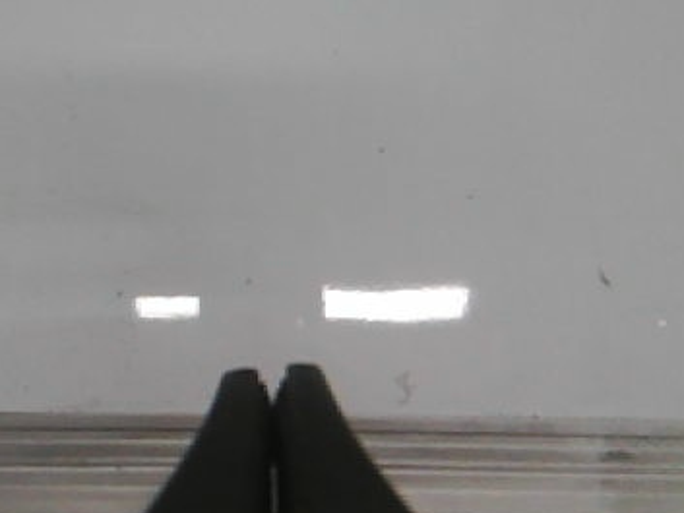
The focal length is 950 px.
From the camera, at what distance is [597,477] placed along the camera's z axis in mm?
175

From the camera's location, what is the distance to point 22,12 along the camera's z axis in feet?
0.545

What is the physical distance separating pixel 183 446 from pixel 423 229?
5.8 centimetres

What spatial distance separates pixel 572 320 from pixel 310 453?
0.097 meters

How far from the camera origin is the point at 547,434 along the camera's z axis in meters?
0.176

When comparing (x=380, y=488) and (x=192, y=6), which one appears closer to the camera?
(x=380, y=488)

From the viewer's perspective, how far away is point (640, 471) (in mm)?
176

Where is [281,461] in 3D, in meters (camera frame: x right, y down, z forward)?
(-0.006, 0.019, 0.091)

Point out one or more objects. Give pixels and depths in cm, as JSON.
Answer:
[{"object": "board", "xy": [264, 84], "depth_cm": 17.1}]

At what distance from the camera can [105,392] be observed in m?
0.169

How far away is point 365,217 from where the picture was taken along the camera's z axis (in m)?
0.173

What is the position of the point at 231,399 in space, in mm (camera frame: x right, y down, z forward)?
(-12, 15, 103)

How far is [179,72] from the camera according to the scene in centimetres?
16.9

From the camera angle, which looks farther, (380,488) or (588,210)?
(588,210)

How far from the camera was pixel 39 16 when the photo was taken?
6.56 inches

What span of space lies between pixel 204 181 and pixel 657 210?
0.083 meters
